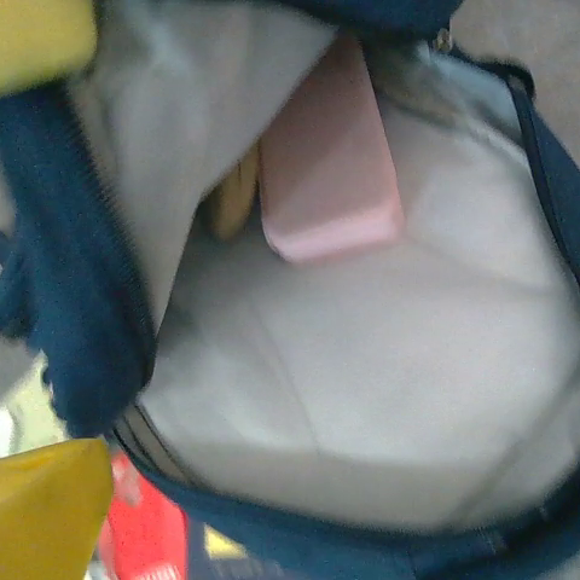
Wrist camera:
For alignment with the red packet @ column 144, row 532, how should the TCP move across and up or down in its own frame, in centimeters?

left by 13.7 cm and down by 21.4 cm

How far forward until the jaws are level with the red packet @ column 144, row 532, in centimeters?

approximately 14.2 cm

